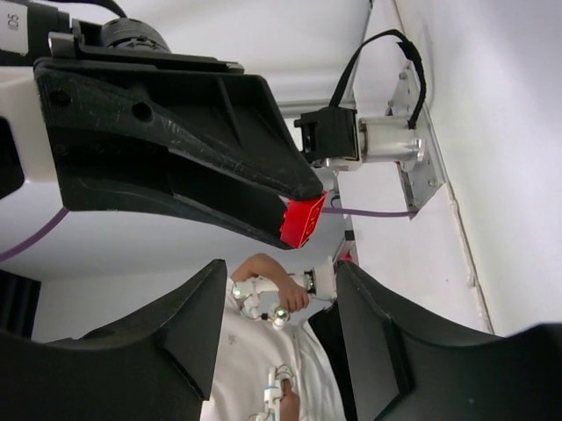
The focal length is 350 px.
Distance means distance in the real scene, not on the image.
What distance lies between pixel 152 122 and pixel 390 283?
59.6cm

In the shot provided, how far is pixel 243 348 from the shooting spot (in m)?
1.15

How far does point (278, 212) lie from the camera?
0.17m

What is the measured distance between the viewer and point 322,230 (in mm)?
1685

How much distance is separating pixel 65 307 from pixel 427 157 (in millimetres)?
2624

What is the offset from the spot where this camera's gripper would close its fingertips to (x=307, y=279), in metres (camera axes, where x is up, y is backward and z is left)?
(-0.186, -0.962, -0.068)

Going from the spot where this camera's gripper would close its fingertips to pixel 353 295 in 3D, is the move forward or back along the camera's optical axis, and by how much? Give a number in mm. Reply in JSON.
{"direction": "back", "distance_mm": 38}

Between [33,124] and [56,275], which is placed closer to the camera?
[33,124]

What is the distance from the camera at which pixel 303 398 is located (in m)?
1.07

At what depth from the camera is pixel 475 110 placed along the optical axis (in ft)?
1.17

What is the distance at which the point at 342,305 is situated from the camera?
5.21 inches

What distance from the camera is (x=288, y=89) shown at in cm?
87.9

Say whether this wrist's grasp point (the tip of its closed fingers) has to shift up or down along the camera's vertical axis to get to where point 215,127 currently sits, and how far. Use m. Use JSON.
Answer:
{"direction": "up", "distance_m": 0.062}

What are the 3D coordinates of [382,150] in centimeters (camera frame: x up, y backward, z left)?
(8.9, -47.8, -13.2)

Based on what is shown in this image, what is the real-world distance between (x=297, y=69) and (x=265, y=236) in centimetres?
75.5

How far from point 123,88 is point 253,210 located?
0.08 m

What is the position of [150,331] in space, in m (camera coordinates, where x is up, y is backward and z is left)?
(-0.025, -0.073, 0.029)

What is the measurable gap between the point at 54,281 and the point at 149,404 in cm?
287.1

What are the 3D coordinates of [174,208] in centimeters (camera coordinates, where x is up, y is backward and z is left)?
(0.3, -17.1, 5.6)

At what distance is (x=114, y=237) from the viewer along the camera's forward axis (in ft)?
5.73

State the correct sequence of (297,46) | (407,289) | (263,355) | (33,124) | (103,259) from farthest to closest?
(103,259) → (263,355) → (297,46) → (407,289) → (33,124)

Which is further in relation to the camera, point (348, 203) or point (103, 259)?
point (103, 259)

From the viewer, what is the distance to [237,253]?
2.01m

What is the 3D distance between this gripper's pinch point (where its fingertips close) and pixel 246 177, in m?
0.04

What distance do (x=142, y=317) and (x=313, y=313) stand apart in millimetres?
1196

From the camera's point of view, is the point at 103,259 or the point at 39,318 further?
the point at 39,318

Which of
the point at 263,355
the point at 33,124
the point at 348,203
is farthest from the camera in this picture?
the point at 263,355
